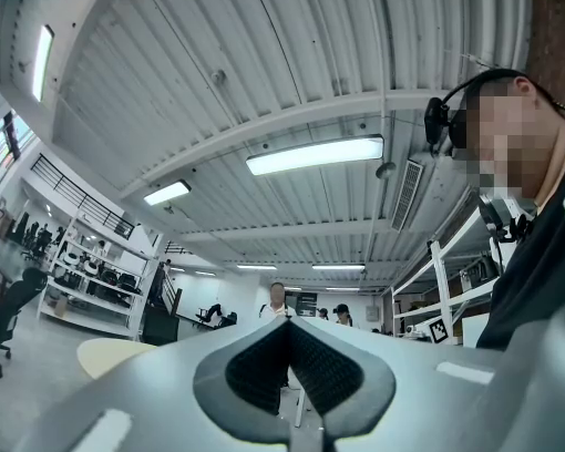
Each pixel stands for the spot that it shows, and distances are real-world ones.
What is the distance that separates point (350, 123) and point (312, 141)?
0.41 metres

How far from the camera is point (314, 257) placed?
14.452 ft

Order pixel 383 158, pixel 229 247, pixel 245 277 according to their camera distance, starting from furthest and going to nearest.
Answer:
pixel 245 277 > pixel 229 247 > pixel 383 158

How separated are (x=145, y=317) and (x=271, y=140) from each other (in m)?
2.65

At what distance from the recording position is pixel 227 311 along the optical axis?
5.02m

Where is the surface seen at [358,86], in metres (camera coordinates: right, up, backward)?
(0.601, 1.131, -1.056)

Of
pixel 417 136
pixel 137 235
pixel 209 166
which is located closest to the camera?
pixel 417 136

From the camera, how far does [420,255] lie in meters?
2.75

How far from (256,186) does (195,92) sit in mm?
1391

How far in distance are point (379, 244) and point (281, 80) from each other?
337.0 centimetres

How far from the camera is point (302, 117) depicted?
1238 mm

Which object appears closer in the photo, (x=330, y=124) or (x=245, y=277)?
(x=330, y=124)

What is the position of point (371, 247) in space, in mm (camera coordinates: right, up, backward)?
(1995, -476, -3441)

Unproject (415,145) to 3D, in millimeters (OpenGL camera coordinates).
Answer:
(1378, 852, -1364)

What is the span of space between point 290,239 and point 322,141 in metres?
2.63

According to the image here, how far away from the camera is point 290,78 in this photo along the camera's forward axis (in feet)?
3.67

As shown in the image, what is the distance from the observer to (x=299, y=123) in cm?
128.1

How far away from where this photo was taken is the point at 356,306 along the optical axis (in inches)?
183.29

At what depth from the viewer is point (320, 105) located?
1.16 meters

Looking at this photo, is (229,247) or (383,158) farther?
(229,247)

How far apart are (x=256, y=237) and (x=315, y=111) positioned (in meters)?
2.60

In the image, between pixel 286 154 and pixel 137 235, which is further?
pixel 137 235

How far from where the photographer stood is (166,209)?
2.54 meters
